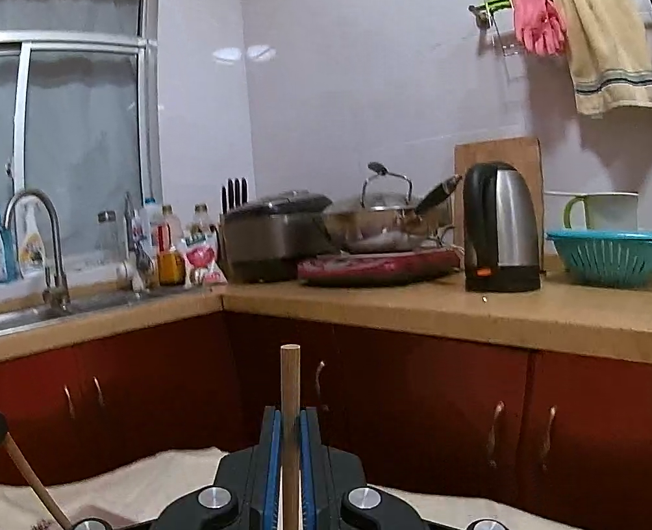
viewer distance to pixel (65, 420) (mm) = 649
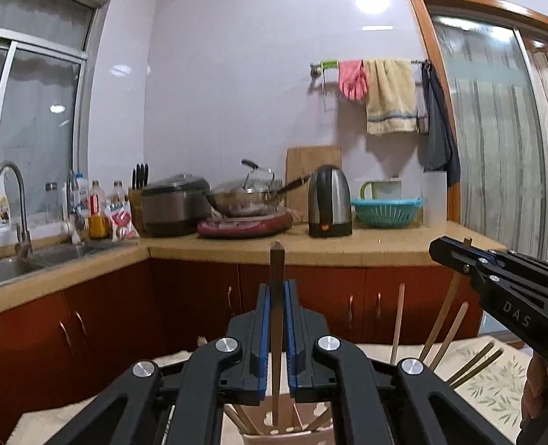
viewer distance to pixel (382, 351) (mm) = 533
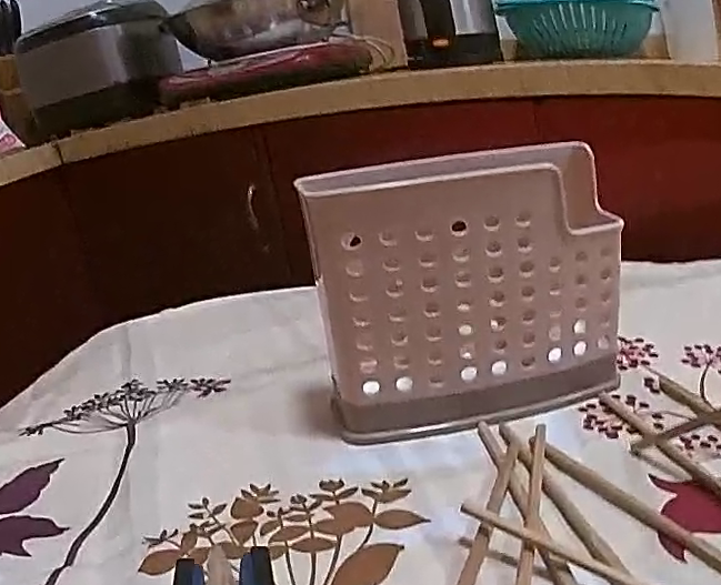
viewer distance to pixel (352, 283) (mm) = 361
